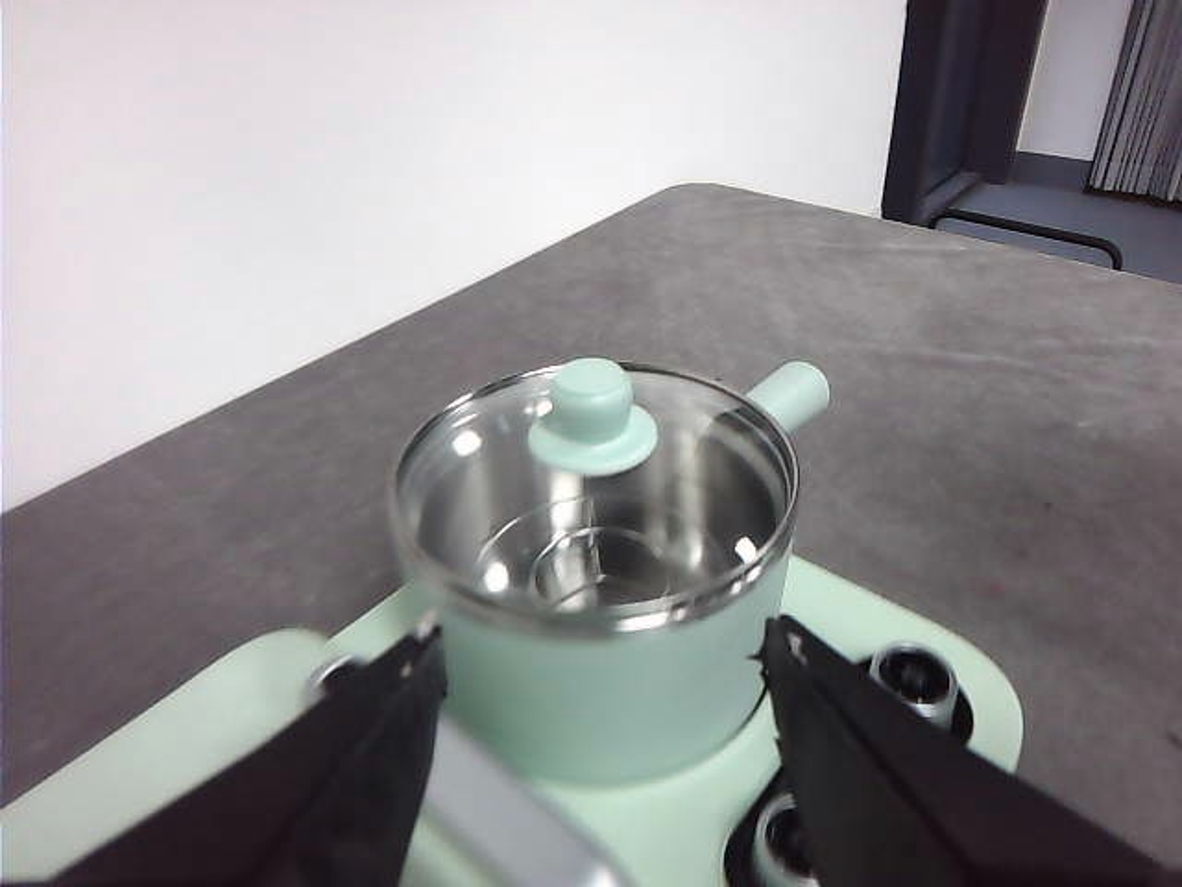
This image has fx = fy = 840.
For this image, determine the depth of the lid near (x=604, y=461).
302 millimeters from the camera.
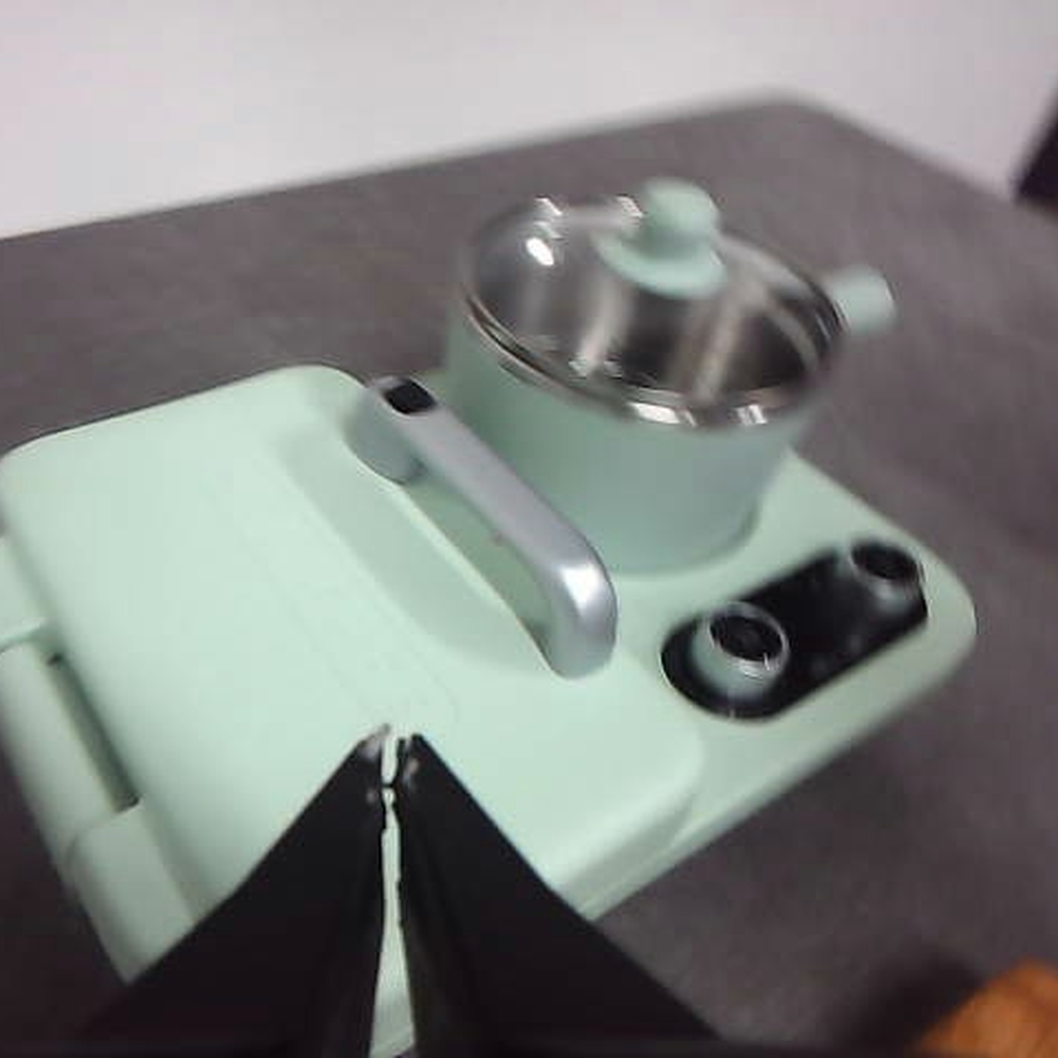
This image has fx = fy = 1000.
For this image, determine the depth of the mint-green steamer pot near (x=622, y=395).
362 millimeters from the camera.
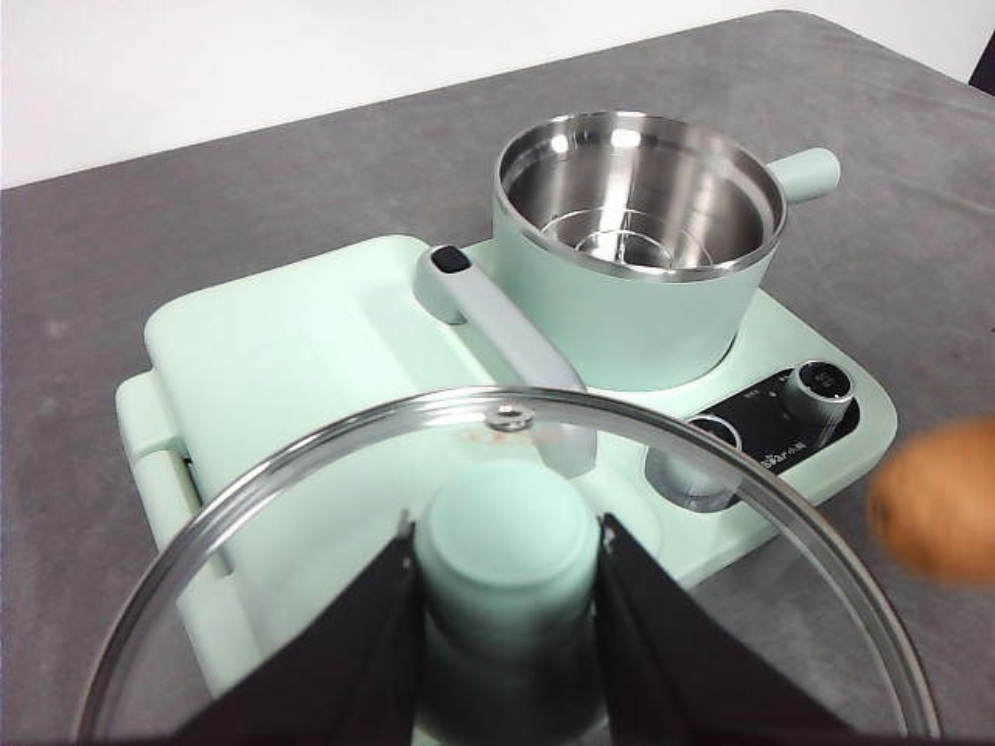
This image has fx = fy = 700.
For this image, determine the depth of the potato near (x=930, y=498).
256 millimeters from the camera.
